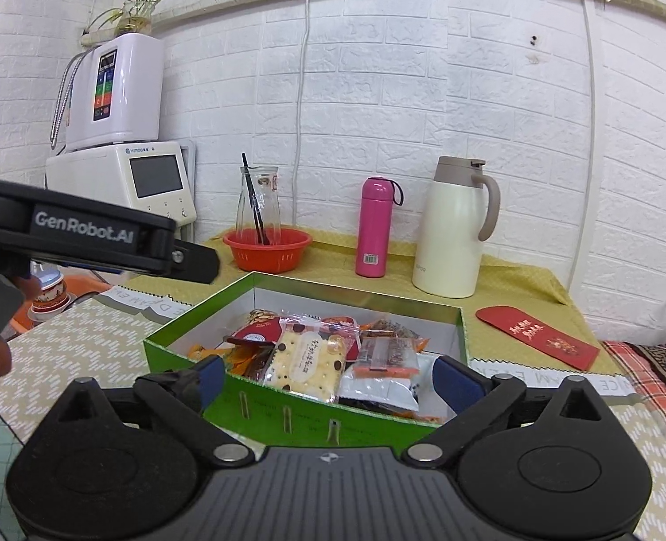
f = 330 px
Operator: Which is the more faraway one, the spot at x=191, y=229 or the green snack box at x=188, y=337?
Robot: the spot at x=191, y=229
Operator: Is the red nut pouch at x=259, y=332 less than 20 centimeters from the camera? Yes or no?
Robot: no
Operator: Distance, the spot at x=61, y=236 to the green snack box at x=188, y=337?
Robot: 0.270 meters
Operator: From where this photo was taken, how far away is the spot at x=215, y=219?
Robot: 0.828 meters
